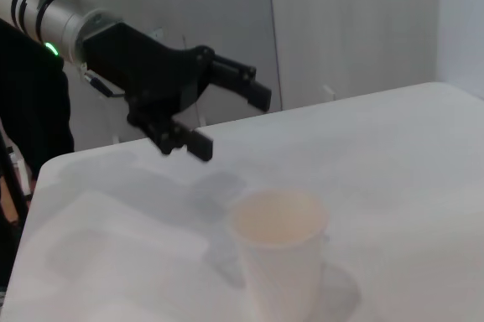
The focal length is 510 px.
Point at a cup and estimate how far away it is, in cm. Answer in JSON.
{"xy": [278, 251], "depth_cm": 34.4}
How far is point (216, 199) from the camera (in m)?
0.548
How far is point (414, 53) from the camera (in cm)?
107.2
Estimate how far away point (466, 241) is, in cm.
45.5
